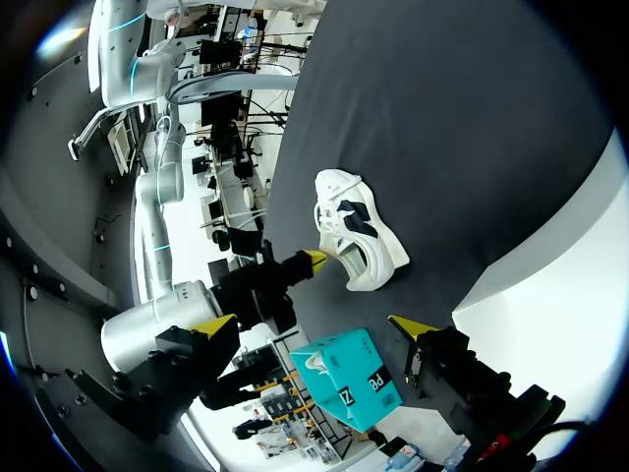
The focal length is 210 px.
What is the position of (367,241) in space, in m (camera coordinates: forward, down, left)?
(0.357, 0.000, -0.096)

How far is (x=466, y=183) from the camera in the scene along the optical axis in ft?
0.75

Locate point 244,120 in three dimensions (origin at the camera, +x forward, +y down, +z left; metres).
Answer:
(1.189, -0.823, 0.466)

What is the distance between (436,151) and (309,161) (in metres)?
0.39

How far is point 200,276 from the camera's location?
3.16 meters

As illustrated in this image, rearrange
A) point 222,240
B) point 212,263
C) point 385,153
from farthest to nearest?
point 212,263 → point 222,240 → point 385,153

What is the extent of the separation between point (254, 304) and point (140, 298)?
3414 millimetres

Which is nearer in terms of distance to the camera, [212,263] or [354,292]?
[354,292]

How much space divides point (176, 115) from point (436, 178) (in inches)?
40.68

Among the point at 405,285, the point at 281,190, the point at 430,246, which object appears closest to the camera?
the point at 430,246

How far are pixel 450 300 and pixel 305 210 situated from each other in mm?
510

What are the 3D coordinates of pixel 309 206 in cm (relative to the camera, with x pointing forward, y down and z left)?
(65.0, -10.8, 1.1)

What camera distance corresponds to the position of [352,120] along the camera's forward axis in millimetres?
386

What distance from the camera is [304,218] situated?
699mm

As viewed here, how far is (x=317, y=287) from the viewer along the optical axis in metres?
0.74

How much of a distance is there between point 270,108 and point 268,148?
25.55 inches

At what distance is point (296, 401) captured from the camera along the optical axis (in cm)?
228.6

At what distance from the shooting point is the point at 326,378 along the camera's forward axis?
0.77m

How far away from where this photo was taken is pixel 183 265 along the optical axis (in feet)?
10.29

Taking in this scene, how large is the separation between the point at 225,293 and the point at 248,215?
3.78m

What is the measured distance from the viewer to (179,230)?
11.149 feet

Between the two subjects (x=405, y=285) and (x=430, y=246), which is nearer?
(x=430, y=246)

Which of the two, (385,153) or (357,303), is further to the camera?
(357,303)
